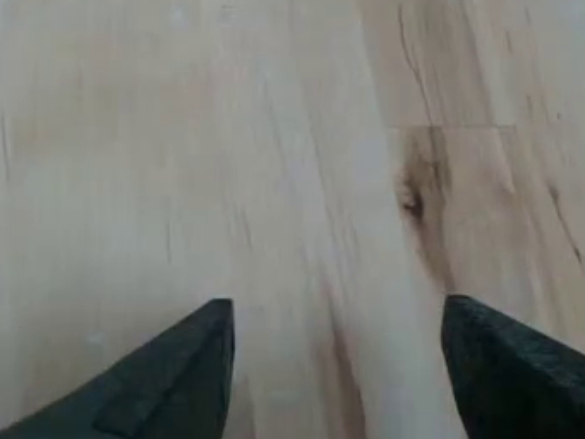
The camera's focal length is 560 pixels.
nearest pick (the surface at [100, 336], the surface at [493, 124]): the surface at [100, 336]
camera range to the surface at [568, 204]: 0.158 metres
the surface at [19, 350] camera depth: 0.105 metres
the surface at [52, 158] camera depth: 0.116 metres
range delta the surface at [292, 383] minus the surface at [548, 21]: -0.056 metres
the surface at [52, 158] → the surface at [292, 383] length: 0.069 metres
